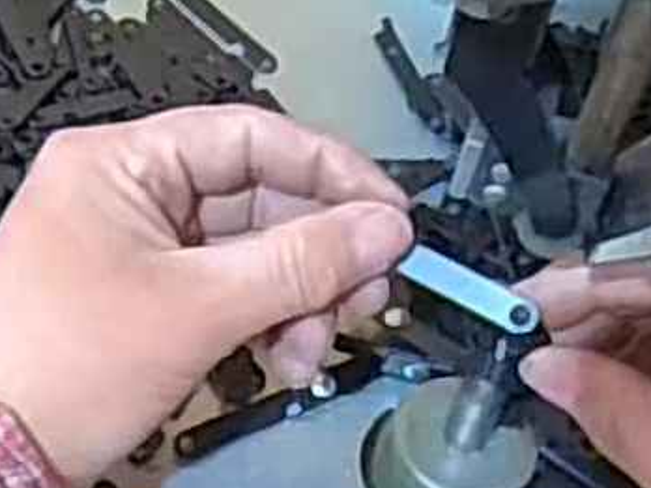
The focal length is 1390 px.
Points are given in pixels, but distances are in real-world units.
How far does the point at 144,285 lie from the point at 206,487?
100mm

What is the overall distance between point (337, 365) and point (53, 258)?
0.131 metres

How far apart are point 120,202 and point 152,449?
102 millimetres

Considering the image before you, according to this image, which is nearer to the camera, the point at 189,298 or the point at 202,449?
the point at 189,298

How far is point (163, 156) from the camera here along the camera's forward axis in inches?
12.94

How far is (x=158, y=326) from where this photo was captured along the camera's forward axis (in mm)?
309

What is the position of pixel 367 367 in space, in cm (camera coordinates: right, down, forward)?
(1.2, 3.7, 41.7)

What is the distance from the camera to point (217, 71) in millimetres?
483

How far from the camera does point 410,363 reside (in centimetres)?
41.6

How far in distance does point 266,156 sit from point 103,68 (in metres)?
0.150

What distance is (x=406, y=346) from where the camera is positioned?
41.4 centimetres

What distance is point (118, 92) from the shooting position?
0.462 meters

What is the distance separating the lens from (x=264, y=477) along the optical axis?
1.296 feet

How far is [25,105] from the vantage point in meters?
0.441

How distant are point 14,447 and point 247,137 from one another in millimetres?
94

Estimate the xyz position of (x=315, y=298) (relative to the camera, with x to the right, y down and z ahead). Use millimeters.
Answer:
(-3, 13, 323)

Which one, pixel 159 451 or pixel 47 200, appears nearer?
pixel 47 200

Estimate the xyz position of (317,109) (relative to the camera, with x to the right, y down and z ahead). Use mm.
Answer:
(-3, -47, 488)

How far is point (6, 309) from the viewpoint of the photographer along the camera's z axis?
304mm

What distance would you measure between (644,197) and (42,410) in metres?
0.137
